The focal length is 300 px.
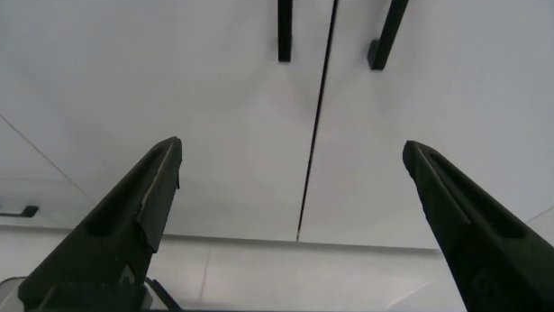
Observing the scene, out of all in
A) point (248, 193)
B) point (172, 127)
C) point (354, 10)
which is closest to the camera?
point (354, 10)

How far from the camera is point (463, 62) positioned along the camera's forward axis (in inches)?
11.05

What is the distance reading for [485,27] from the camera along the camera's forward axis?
9.97 inches

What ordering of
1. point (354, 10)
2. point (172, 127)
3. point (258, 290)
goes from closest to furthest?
point (354, 10) < point (172, 127) < point (258, 290)

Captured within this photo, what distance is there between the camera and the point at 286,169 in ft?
1.424

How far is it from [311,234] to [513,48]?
440 millimetres

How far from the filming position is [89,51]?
286mm

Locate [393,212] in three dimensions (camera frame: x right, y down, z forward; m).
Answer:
(0.198, 0.096, 0.504)

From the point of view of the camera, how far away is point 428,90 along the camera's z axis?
1.011 ft

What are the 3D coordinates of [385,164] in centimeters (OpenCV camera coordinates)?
(14.9, 1.2, 40.8)

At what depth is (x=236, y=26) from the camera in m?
0.263

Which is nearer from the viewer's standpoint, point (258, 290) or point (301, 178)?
point (301, 178)

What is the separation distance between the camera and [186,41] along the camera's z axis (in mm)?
275

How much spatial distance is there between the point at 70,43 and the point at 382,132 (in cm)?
34.9

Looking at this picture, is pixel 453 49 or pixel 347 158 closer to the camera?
pixel 453 49

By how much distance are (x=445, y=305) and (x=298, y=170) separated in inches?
17.08

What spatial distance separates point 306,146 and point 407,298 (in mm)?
422

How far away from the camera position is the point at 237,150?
15.91 inches

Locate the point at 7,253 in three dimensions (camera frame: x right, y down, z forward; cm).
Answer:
(-66.2, 24.1, 70.4)

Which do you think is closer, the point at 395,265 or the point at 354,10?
the point at 354,10

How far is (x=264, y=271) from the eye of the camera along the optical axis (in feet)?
2.031

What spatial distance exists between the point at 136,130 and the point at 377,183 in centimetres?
35.0

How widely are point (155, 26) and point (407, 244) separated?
1.901 ft
